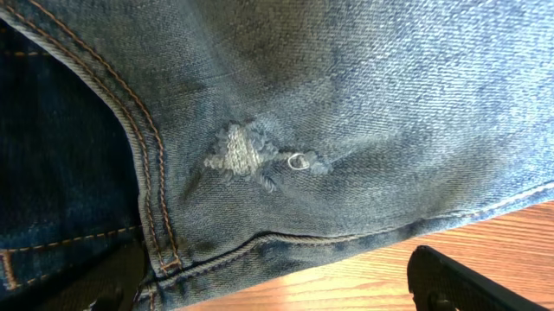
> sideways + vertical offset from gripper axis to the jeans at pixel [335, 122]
29 mm right; 27 mm up
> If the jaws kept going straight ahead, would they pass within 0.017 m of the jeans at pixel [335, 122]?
no
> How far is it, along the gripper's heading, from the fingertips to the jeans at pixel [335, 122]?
~60 mm
